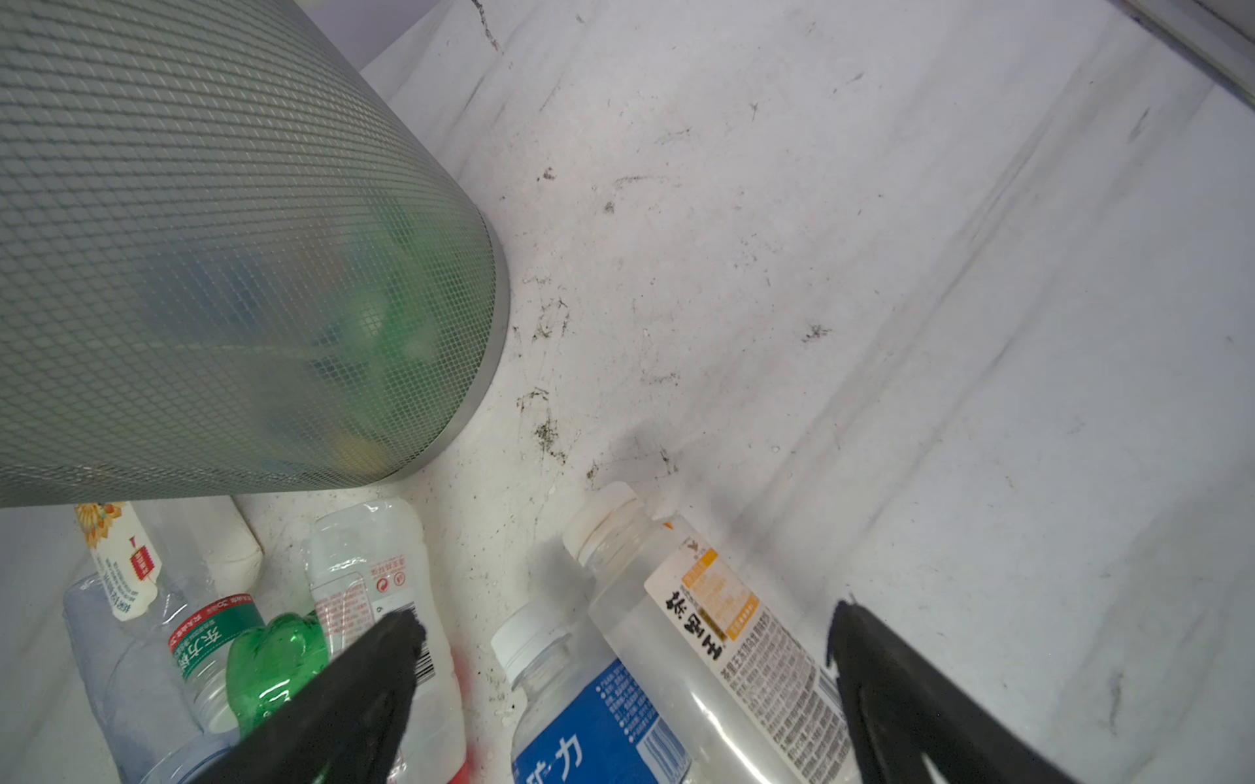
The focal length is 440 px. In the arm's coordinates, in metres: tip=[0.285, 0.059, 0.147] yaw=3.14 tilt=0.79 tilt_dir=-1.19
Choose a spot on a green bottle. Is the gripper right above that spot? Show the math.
Green bottle: pixel (276, 660)
Spot straight below the gripper: (700, 578)
Offset right in the picture ≈ -0.221 m
Offset up in the picture ≈ -0.048 m
Picture right, in the arm's axes = (cos(yaw), sin(yaw)) = (cos(3.14), sin(3.14)) = (-1.000, 0.002)
Picture up, in the arm's axes = (-sin(yaw), cos(yaw)) = (-0.002, -1.000)
Move = offset right * picture right + offset up * picture up = -0.221 * (-1.000, 0.002) + (-0.048) * (-0.002, -1.000) = (0.221, 0.048) m
New position = tip + move = (0.285, 0.059) + (0.221, 0.048) = (0.506, 0.107) m
Length of the move = sqrt(0.221^2 + 0.048^2) = 0.226 m
Lined up (within 0.02 m)? 0.226 >= 0.02, so no
